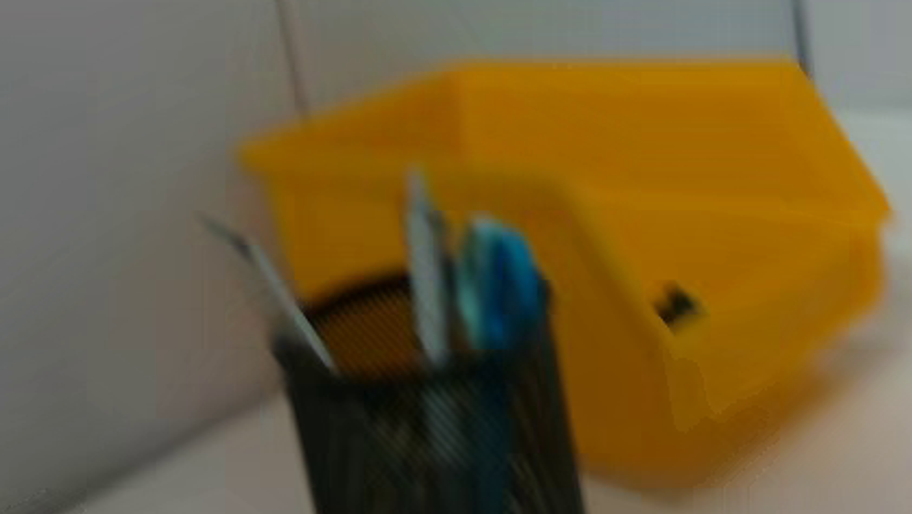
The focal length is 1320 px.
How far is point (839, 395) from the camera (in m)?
0.472
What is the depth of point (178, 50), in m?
0.559
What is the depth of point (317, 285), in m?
0.570
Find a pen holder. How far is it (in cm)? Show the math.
Location: (443, 480)
Endpoints: (316, 512), (571, 450)
Apparent size = sqrt((571 - 316)**2 + (512 - 450)**2) = 262 px
Actual size ~ 7.5 cm
Depth = focal length * actual size / apparent size = 1320 * 7.5 / 262 = 37.8 cm
